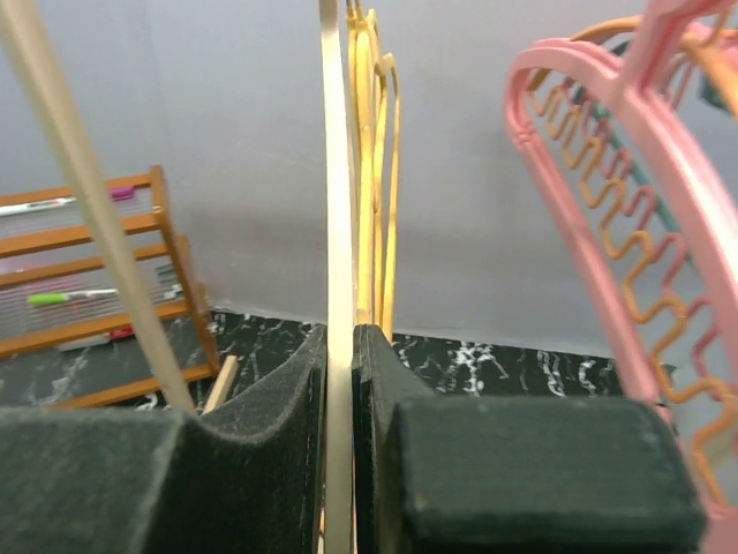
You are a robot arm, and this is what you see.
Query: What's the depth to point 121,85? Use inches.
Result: From the look of it, point 121,85 is 22.3 inches from the camera.
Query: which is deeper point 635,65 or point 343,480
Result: Comparing point 635,65 with point 343,480, the object at greater depth is point 635,65.
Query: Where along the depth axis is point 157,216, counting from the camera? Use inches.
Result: Relative to the camera, point 157,216 sits at a depth of 18.7 inches.
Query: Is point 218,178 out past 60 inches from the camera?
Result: no
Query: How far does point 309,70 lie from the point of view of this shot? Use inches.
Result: In camera coordinates, point 309,70 has a depth of 20.5 inches.
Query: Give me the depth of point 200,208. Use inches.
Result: The range from the camera to point 200,208 is 26.4 inches.
